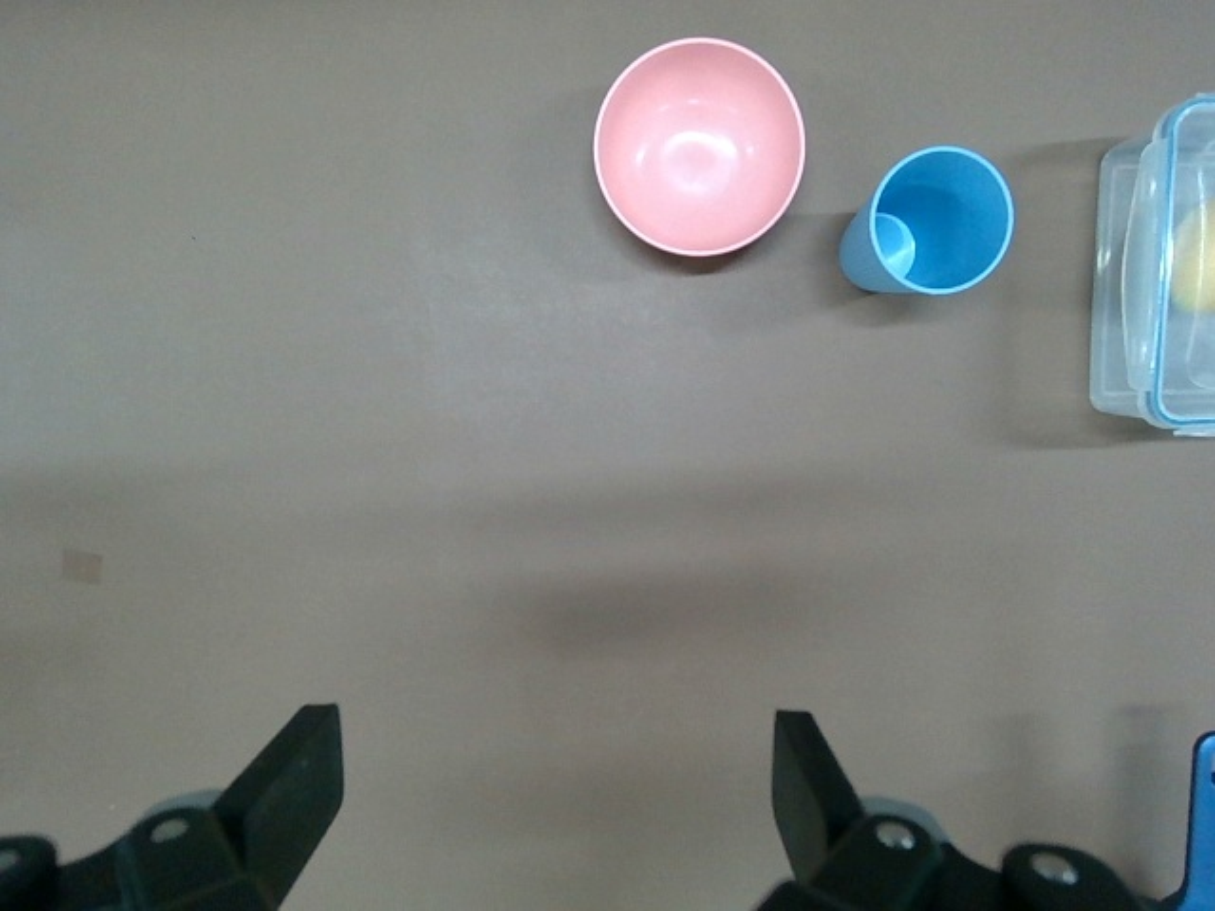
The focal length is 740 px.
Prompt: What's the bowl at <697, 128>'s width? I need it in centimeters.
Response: Around 13.4 centimetres

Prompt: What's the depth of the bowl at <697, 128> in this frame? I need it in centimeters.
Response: Around 49.7 centimetres

